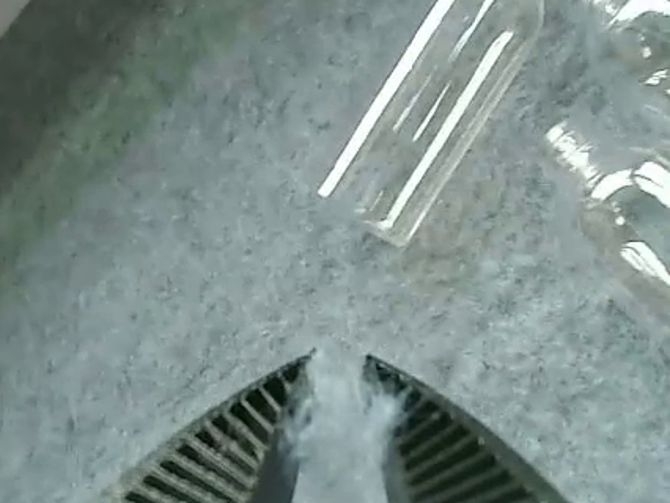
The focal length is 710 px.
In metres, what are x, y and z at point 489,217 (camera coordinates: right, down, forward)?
(0.051, -0.011, 0.235)

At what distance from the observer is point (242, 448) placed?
0.106 meters

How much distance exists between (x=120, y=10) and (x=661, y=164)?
280mm

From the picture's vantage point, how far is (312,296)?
272 millimetres

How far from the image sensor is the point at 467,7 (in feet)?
0.830

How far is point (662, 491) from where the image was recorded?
0.638 feet

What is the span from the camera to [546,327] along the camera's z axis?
219mm

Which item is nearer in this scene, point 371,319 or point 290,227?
point 371,319

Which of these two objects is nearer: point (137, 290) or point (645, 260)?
point (645, 260)

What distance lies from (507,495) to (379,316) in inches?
6.37

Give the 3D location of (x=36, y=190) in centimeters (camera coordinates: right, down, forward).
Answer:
(-16.1, -3.3, 38.6)

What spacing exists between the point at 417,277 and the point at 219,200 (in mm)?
104

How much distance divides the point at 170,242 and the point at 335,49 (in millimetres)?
113

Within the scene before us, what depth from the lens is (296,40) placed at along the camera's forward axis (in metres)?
0.297

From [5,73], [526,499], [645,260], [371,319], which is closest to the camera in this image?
[526,499]

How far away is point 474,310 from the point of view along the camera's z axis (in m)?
0.233

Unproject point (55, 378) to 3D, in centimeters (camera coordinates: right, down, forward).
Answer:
(-13.8, 6.3, 35.1)

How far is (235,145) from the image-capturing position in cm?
30.8

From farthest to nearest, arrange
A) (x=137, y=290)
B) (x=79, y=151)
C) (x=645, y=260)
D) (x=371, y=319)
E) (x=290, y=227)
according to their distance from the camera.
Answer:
(x=79, y=151), (x=137, y=290), (x=290, y=227), (x=371, y=319), (x=645, y=260)

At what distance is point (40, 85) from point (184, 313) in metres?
0.181

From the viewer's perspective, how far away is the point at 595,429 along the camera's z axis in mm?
207

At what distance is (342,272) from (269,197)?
0.050 metres

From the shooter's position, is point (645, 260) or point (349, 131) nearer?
point (645, 260)
